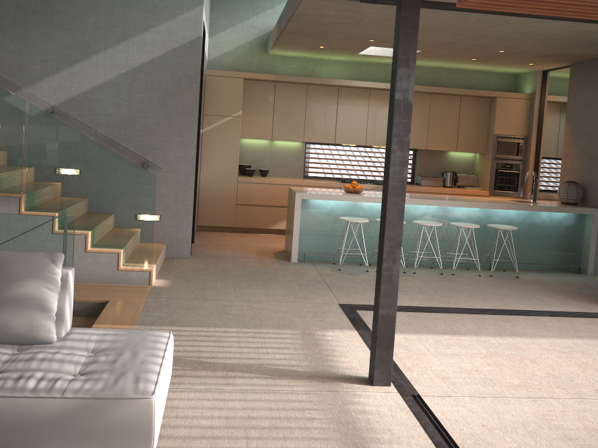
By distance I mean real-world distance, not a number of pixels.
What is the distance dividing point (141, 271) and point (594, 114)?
6399mm

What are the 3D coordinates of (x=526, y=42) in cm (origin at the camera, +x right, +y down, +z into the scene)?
(280, -224, 725)

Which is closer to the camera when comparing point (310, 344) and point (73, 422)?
point (73, 422)

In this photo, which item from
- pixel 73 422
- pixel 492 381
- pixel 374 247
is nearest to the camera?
pixel 73 422

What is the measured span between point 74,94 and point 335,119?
4.29 meters

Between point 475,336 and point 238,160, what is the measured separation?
5.21m

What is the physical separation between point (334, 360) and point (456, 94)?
6.72 m

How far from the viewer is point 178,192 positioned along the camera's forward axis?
7355mm

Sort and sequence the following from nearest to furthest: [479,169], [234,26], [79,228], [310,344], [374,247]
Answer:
[310,344] → [79,228] → [374,247] → [234,26] → [479,169]

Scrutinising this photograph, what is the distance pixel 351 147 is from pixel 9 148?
6.00 meters

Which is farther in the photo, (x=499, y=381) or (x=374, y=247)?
(x=374, y=247)

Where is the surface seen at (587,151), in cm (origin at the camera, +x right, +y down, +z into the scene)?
(404, -103, 837)

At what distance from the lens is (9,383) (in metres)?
2.72

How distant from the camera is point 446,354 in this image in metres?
4.79

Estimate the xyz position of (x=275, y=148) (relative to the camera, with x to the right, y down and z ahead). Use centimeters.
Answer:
(-41, -129, 1007)

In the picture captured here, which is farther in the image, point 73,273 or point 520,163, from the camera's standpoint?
point 520,163

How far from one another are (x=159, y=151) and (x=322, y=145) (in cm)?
377

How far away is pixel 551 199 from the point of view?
1022 centimetres

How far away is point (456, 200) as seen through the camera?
7982 millimetres

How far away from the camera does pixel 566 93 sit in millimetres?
10590

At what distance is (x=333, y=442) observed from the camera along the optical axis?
10.7 feet

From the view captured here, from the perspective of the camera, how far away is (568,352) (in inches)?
199

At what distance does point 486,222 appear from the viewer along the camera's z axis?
26.6 feet
